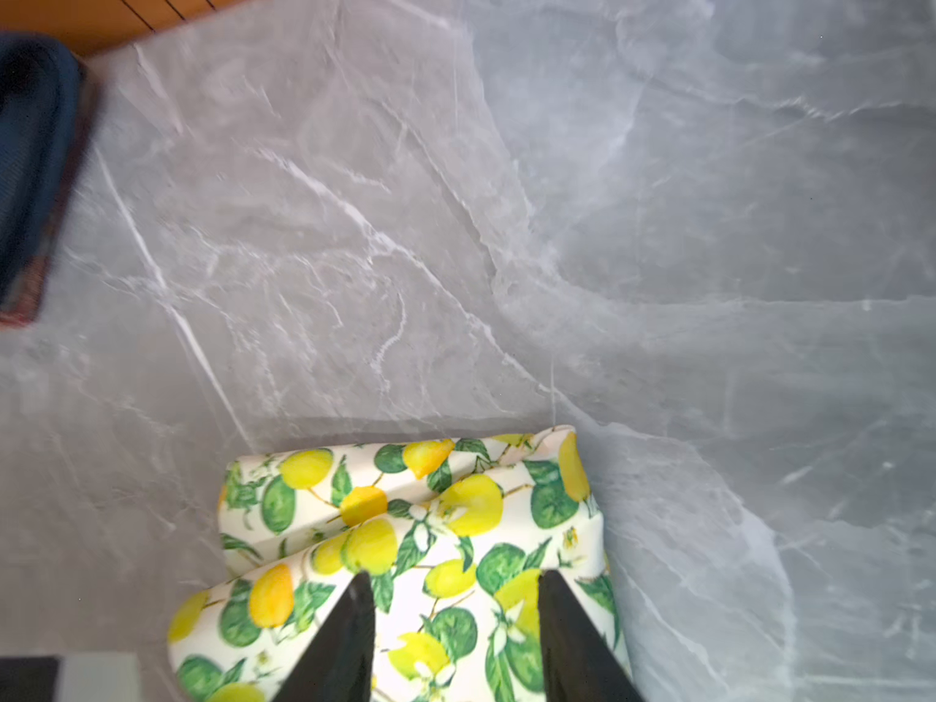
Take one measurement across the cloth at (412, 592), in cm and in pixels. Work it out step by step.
Real span: about 17.8 cm
Edges: (175, 614), (609, 575)
Span in the image = sqrt((609 - 175)^2 + (614 - 575)^2) = 436 px
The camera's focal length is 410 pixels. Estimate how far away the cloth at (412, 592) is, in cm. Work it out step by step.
Depth = focal length * real span / span in the image = 410 * 17.8 / 436 = 16.7 cm
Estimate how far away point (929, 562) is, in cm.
13.9
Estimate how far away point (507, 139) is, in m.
0.223
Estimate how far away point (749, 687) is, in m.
0.147
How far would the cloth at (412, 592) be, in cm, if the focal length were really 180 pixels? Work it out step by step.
Depth = focal length * real span / span in the image = 180 * 17.8 / 436 = 7.3 cm
